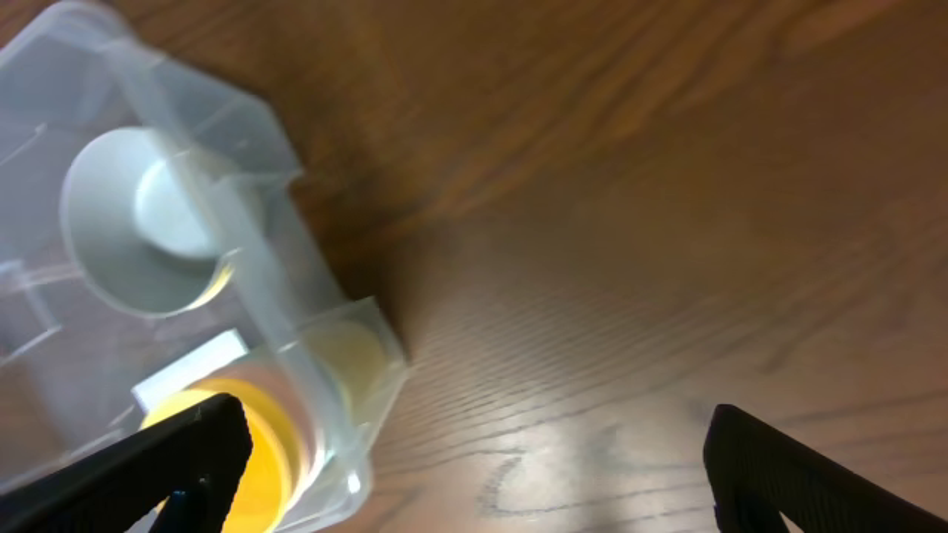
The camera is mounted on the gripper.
Tell me how to nudge the arm so it's aiming right at the container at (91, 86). Use cm. Format: JSON Count right and up as positive. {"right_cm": -21.7, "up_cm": 5.1}
Project the fingertip-to-container vector onto the approach axis: how long is it? Use cm. Format: JSON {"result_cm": 21.4}
